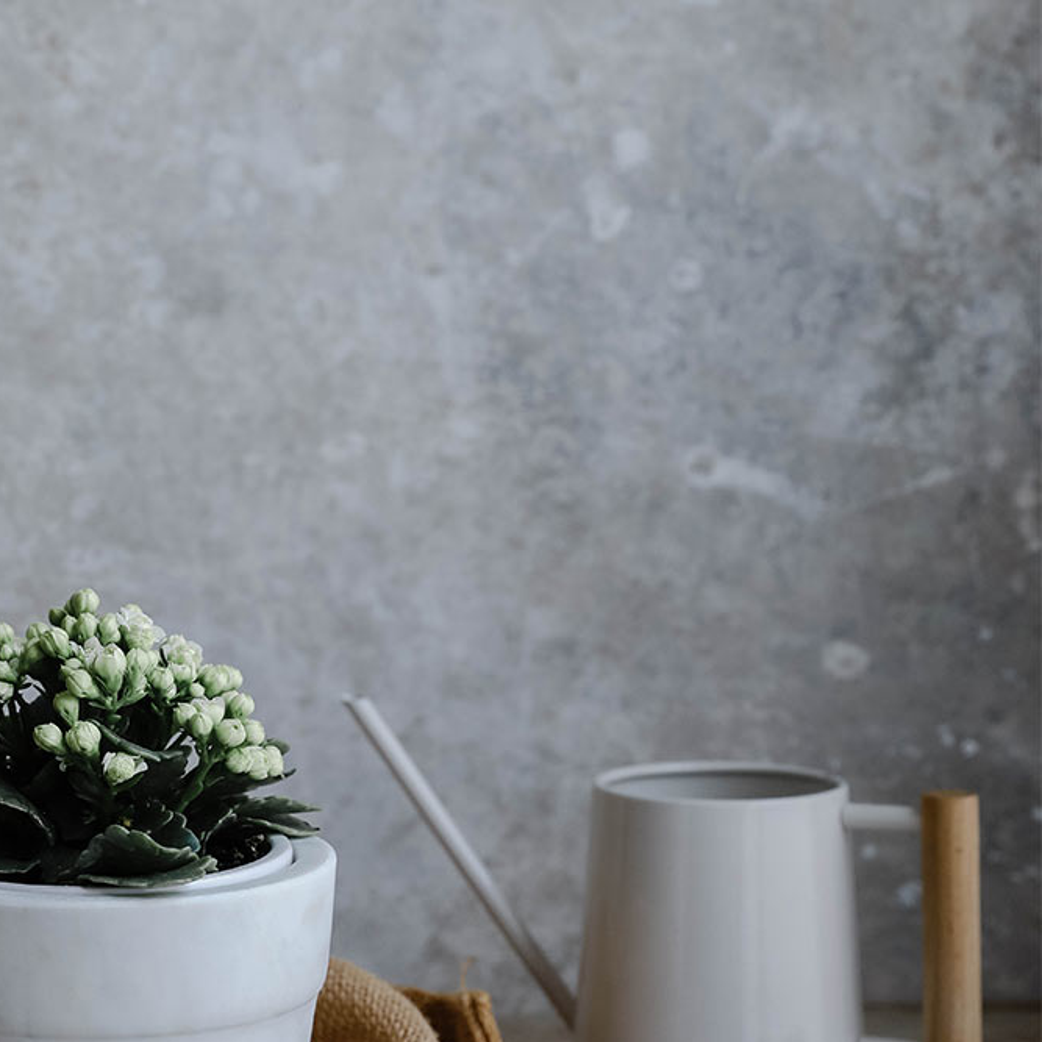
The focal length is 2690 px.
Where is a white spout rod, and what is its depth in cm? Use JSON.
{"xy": [461, 856], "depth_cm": 99.9}
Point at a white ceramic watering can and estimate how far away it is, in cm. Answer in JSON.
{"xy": [736, 945], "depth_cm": 96.6}
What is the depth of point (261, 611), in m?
1.152
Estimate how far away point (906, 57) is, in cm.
113.6
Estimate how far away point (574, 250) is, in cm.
113.9
